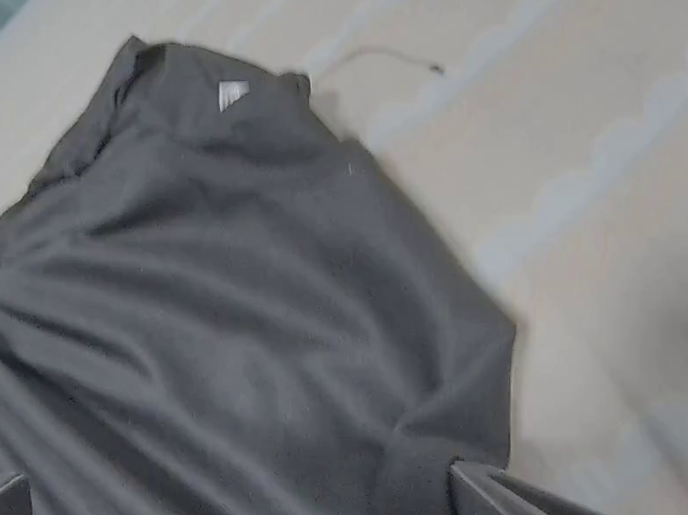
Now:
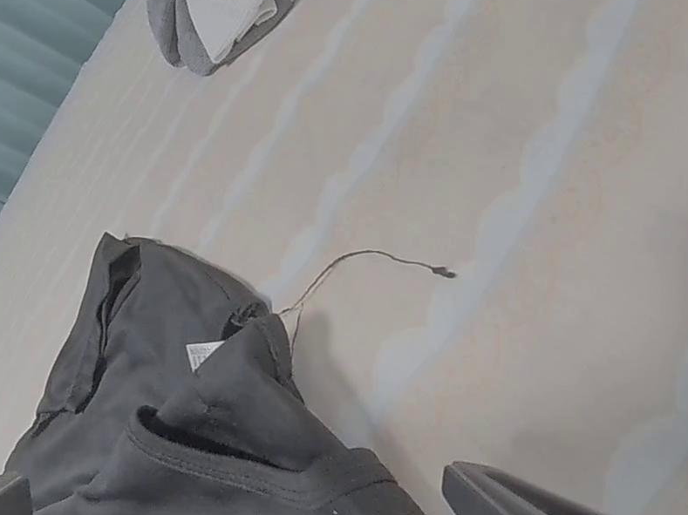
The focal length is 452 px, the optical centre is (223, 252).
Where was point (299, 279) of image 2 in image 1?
[318, 66]
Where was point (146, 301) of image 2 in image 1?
[166, 86]
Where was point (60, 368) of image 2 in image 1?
[66, 141]
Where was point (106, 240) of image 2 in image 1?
[133, 40]
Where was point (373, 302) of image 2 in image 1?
[377, 84]
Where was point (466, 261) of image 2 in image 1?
[455, 65]
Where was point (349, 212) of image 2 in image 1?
[369, 26]
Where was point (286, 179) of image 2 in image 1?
[320, 2]
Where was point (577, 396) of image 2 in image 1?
[519, 147]
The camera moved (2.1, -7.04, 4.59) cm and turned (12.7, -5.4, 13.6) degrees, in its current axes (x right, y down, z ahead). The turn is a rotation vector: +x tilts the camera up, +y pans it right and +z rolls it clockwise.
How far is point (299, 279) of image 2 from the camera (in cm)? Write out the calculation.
In image 1: (318, 66)
Lens distortion: too large to triangulate
Estimated depth ≈ 19.7 cm
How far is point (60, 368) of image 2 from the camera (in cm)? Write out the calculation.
In image 1: (66, 141)
Lens distortion: too large to triangulate
Estimated depth ≈ 33.2 cm
